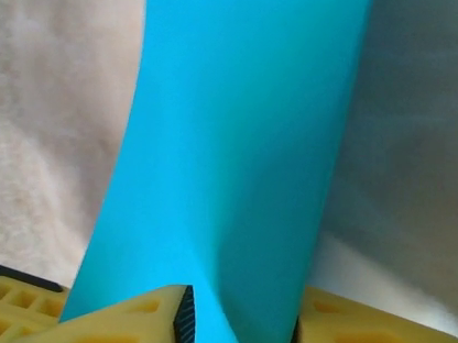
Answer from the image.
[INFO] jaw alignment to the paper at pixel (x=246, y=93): right: 0.2 centimetres, up: 3.5 centimetres
